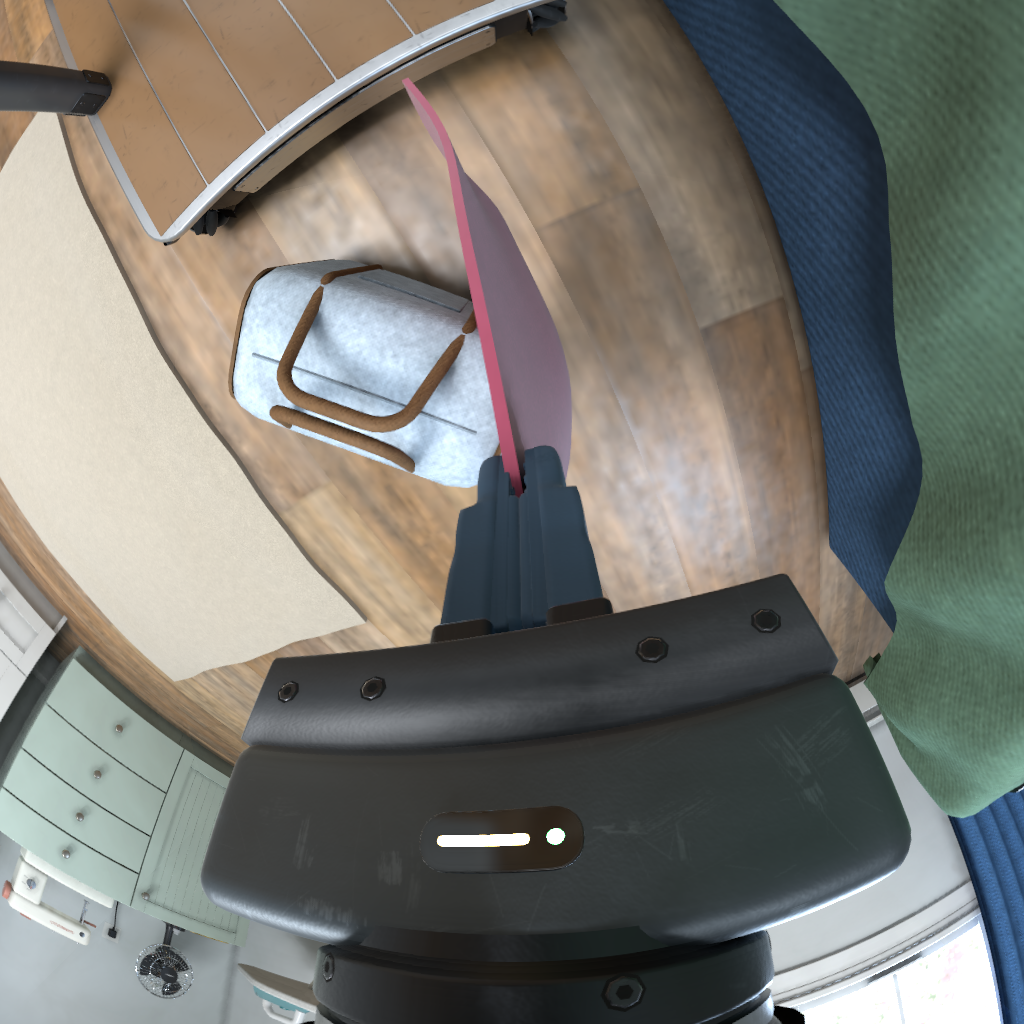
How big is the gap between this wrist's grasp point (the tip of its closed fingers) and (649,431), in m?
0.540

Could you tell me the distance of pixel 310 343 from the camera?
1.095 ft

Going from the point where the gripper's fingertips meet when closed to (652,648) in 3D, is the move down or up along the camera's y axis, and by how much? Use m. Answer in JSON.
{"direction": "down", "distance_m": 0.028}

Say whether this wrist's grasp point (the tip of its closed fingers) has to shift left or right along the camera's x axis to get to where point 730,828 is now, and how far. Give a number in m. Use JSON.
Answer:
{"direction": "right", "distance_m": 0.018}

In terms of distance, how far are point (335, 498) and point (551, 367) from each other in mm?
518

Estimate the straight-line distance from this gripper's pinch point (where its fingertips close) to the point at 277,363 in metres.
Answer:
0.308

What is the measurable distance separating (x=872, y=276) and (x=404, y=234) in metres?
0.557

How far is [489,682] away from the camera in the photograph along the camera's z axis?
0.200ft

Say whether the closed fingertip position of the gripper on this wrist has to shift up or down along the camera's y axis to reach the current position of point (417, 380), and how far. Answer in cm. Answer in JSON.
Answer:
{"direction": "up", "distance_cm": 10.2}

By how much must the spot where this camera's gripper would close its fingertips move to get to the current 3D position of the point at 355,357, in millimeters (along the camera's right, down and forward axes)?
(-137, -121, 190)

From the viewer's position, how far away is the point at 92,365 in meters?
0.522

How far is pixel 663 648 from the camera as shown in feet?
0.190

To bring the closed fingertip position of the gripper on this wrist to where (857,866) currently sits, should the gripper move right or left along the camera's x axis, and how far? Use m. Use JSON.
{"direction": "right", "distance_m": 0.031}

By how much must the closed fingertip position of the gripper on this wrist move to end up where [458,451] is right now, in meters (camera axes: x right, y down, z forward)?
(-0.053, -0.045, 0.241)

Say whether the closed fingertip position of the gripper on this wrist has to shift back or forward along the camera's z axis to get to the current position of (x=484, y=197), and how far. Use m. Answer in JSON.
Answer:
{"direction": "forward", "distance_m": 0.136}

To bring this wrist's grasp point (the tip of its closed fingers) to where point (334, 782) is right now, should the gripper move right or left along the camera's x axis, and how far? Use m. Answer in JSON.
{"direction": "left", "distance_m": 0.030}

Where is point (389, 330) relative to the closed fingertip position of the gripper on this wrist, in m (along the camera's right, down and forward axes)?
(-0.107, -0.142, 0.185)

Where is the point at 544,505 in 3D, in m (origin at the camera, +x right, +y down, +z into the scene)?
(0.008, -0.002, 0.113)

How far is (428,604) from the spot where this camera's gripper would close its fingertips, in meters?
0.726

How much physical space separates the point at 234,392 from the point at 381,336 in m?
0.171
